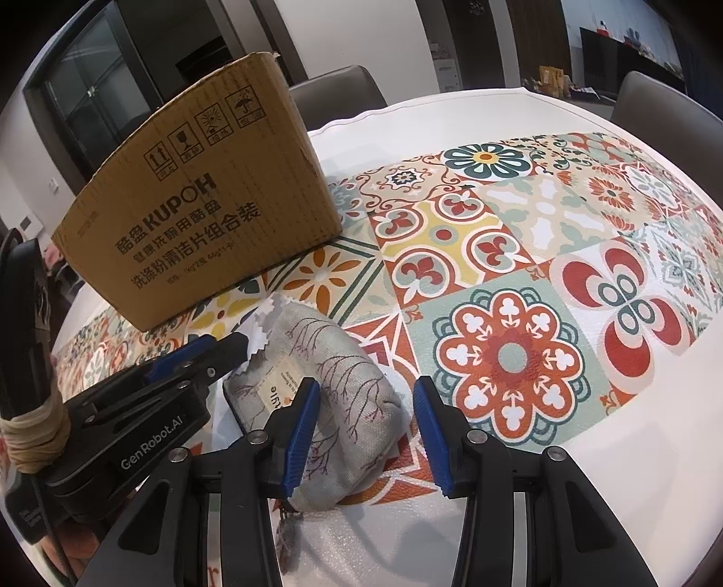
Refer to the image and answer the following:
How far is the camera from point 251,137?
0.432 ft

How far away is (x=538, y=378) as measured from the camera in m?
0.112

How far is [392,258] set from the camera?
0.184 meters

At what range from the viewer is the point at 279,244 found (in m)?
0.197

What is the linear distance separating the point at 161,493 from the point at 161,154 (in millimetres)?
177

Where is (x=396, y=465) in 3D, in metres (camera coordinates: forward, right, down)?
(0.110, 0.013, 0.068)

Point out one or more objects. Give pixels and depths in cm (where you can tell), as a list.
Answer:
- round white table (632, 467)
- grey fabric pouch (344, 375): 11.2 cm

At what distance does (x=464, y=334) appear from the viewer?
0.138m

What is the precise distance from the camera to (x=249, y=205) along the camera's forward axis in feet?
0.544

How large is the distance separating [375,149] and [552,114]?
12.39 inches

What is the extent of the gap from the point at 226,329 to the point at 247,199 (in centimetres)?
9.7

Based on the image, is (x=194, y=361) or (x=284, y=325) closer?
(x=194, y=361)

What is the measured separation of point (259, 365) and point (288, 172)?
12.0 centimetres

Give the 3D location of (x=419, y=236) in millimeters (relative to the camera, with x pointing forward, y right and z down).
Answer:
(188, 38, -52)

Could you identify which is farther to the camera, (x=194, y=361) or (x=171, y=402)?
(x=194, y=361)

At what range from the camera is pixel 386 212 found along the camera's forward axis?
21.6 centimetres

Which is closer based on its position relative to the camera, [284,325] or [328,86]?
[284,325]

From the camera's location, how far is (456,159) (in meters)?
0.246
